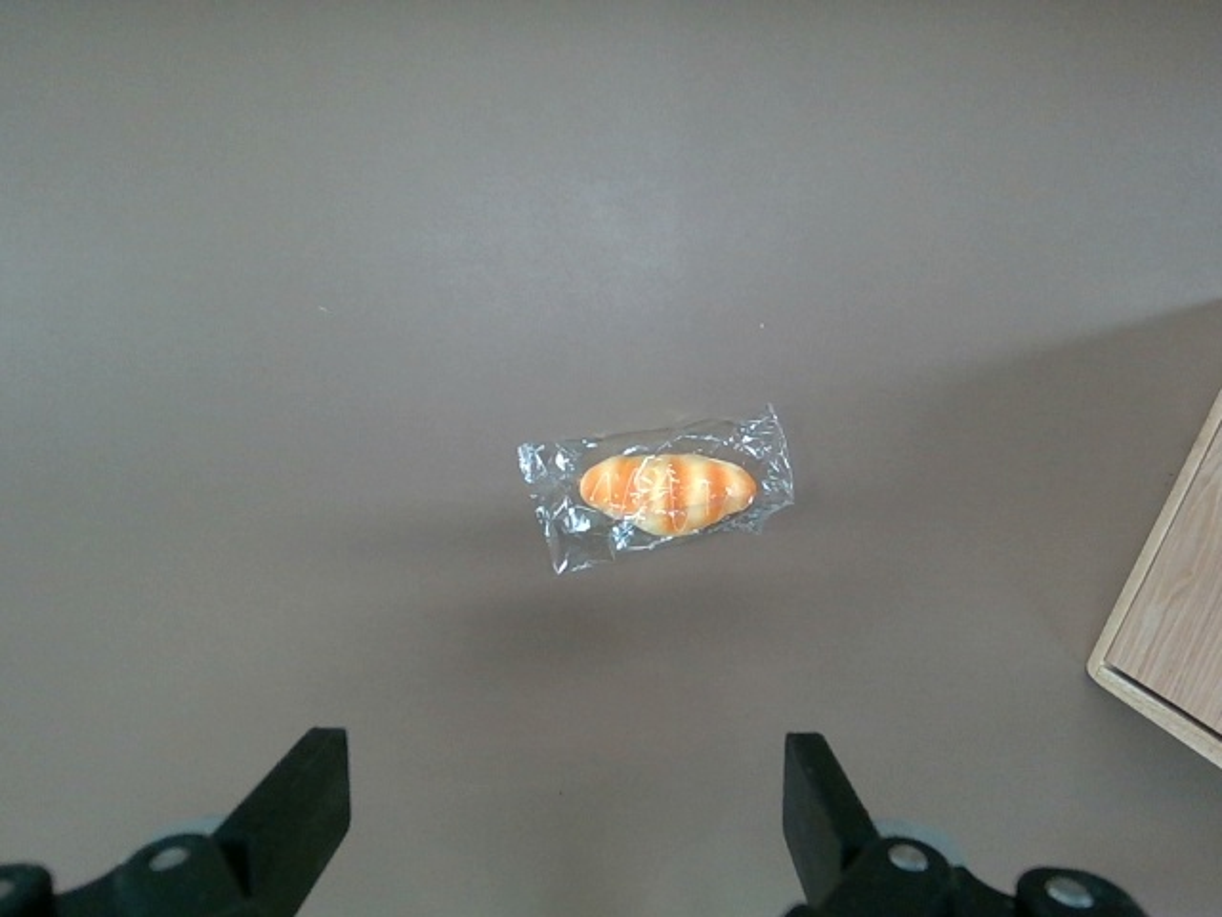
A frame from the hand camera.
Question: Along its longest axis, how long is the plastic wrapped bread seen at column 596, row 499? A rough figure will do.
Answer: About 20 cm

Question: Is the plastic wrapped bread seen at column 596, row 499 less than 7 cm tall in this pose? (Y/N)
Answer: Y

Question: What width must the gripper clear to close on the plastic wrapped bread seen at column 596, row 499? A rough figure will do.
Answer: About 8 cm

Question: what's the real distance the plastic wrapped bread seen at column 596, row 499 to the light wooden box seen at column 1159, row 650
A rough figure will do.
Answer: About 43 cm

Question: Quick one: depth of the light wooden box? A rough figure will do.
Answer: About 54 cm

